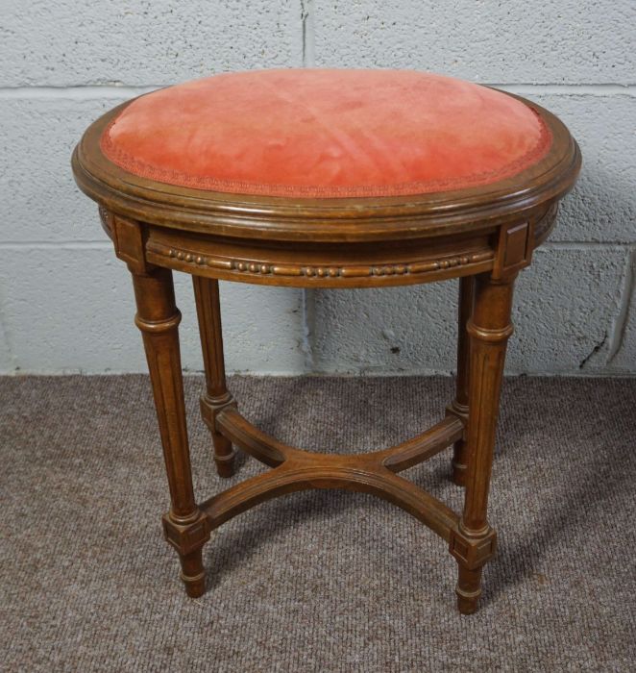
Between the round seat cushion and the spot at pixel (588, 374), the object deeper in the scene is the spot at pixel (588, 374).
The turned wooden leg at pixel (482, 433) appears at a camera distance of 1.37 metres.
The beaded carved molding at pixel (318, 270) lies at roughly 1.21 metres from the camera.
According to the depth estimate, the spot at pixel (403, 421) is 1.89 metres from the camera.
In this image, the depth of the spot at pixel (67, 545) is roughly 1.64 metres.
